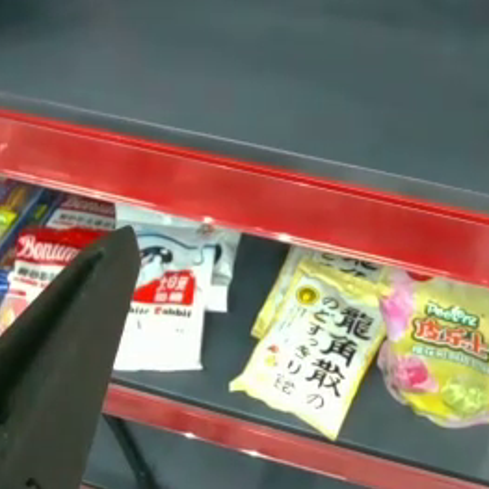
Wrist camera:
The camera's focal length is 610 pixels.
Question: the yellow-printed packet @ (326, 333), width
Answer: 4.8 in

